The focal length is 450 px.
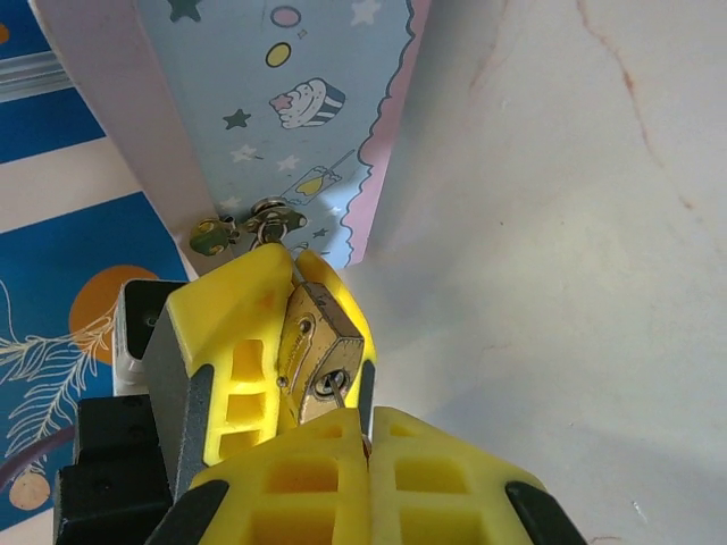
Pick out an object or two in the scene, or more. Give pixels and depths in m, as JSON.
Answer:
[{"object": "key", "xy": [337, 395], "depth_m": 0.113}, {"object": "small brass padlock", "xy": [319, 346], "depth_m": 0.108}]

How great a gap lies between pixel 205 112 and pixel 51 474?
748 millimetres

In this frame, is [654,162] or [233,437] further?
[233,437]

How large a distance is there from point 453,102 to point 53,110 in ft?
2.728

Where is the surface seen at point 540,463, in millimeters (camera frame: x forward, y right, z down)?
(151, 61, 65)

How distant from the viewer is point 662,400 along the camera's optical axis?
93mm

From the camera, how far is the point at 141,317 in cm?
18.8

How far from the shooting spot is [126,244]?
721 mm

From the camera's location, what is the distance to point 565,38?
84mm

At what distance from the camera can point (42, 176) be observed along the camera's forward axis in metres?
0.706

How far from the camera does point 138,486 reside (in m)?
0.134

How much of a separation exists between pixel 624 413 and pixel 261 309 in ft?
0.303

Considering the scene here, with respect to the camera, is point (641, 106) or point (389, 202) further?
point (389, 202)

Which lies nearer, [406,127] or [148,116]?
[148,116]

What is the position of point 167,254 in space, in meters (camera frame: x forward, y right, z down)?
(0.734, -0.320, -0.029)

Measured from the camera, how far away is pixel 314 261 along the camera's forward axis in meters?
0.128

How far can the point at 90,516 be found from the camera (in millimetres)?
122

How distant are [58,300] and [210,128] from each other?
28.57 inches
